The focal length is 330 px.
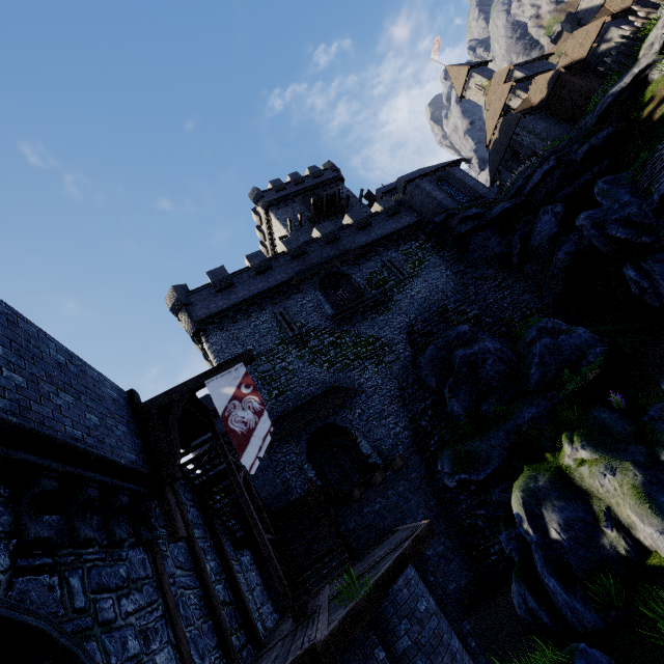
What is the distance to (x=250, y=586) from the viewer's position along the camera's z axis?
12.5 metres

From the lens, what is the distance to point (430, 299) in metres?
23.6

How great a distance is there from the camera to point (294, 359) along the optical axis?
68.9ft

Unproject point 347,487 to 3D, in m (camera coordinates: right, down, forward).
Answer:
(1.02, 10.49, 22.45)

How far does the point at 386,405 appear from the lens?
63.7 feet

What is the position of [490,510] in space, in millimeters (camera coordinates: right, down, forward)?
(6702, 7581, 14062)

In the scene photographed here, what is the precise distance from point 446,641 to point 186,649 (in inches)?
211

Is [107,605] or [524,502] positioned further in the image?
[524,502]

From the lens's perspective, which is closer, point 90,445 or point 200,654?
point 90,445

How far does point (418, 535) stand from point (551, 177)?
25.8 metres

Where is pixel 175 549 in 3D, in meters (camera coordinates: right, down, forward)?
(-3.82, 5.32, 8.12)

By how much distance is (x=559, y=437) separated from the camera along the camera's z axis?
11.6 m

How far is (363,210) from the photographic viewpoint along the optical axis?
37406 millimetres

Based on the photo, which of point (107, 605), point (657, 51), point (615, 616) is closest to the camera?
point (107, 605)

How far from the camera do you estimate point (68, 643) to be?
12.5ft

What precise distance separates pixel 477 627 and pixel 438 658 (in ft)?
24.8

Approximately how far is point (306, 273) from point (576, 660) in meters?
21.3

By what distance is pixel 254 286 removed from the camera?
2364 cm

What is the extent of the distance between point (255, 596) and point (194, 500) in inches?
186

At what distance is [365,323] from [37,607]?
780 inches

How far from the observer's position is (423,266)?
83.1ft

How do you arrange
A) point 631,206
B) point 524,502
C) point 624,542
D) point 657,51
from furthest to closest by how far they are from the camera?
point 657,51
point 631,206
point 524,502
point 624,542

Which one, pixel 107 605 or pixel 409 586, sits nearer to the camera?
pixel 107 605
